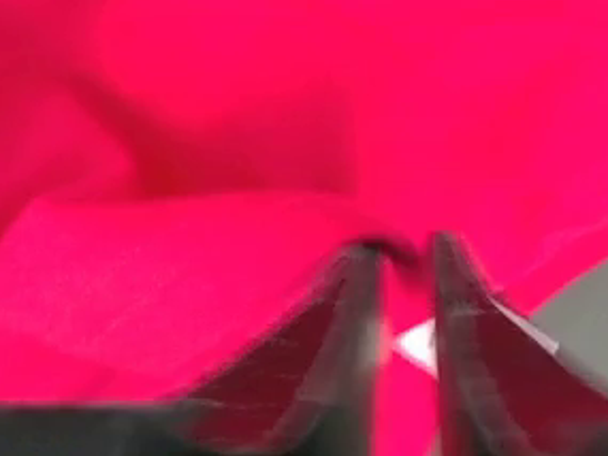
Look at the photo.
Question: Report the depth value at the spot at pixel (408, 403). Report lengths in metres.
Answer: 0.247m

Question: Note to self: check how much farther the spot at pixel (555, 267) is from the camera than the spot at pixel (510, 331). Report lengths in metres.
Answer: 0.136m

Question: which one closer to camera, the spot at pixel (551, 433) or the spot at pixel (425, 88)?
Answer: the spot at pixel (551, 433)

